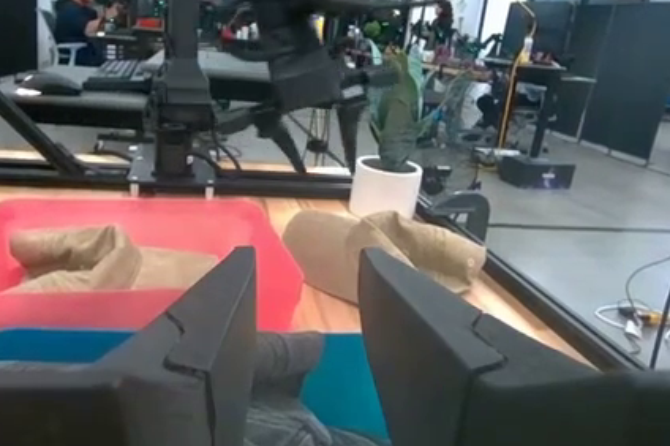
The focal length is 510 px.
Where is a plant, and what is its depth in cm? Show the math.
Pixel: (400, 125)
Edge pixels: (390, 172), (413, 62)
Size in the image = sqrt((413 - 390)^2 + (172 - 62)^2) = 112 px
True size: about 16.0 cm
Distance from the camera = focal length * true size / size in the image = 510 * 16.0 / 112 = 72.9 cm
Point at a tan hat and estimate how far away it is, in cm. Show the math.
Pixel: (76, 258)
Edge pixels: (17, 260), (214, 255)
Size in the image = sqrt((214 - 17)^2 + (260 - 255)^2) = 197 px
True size: about 18.9 cm
Distance from the camera = focal length * true size / size in the image = 510 * 18.9 / 197 = 48.9 cm
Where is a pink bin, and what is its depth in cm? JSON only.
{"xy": [210, 226], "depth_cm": 55.2}
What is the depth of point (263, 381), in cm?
27.5
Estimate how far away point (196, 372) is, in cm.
5.8
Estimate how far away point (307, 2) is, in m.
0.434
